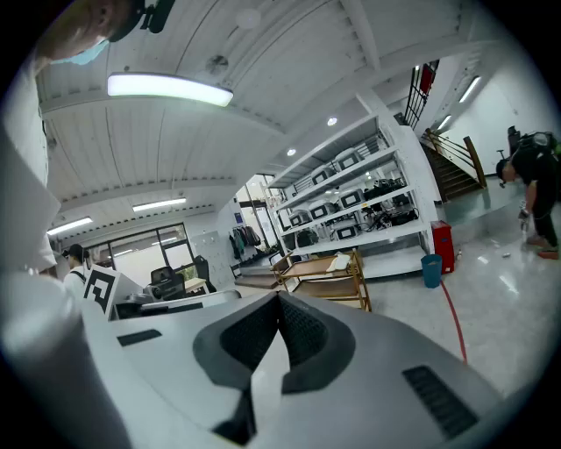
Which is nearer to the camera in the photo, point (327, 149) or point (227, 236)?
point (327, 149)

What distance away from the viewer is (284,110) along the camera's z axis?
178.4 centimetres

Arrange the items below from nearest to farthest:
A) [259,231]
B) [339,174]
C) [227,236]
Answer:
[339,174]
[227,236]
[259,231]

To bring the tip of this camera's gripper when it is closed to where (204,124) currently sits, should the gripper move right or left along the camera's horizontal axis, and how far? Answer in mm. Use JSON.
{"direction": "left", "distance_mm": 1068}

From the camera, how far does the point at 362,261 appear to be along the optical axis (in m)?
1.778

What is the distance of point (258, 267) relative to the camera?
154.37 inches

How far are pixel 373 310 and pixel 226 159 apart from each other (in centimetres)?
341.8

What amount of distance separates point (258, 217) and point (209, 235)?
2.831 m

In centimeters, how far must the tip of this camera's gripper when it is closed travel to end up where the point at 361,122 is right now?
175.2

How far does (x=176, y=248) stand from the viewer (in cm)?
377.1

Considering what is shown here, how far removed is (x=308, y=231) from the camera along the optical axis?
220.8 cm

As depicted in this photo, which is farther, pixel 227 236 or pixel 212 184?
pixel 227 236

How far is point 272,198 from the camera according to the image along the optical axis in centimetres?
218.1

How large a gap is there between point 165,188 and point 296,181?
8.945 feet

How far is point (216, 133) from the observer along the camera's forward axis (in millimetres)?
1746

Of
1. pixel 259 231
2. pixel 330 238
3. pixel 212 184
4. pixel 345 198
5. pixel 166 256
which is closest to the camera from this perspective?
pixel 345 198

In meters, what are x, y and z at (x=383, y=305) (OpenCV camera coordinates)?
(1.052, 0.786, 1.016)

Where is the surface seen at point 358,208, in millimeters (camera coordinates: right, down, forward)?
(883, -216, 1331)

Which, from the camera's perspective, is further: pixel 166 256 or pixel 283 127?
pixel 166 256

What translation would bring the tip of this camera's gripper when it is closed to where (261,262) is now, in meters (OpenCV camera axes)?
(-0.619, 1.196, 4.518)

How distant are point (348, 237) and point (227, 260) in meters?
3.855

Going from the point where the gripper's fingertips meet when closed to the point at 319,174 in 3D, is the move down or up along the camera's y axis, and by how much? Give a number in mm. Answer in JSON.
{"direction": "up", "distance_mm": 776}

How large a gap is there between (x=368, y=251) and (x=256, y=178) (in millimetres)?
6765

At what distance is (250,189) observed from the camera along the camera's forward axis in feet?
21.856

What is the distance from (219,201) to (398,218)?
4778 millimetres

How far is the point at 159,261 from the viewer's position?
326.6cm

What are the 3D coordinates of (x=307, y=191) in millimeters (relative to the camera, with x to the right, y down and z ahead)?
(374, -482, 1711)
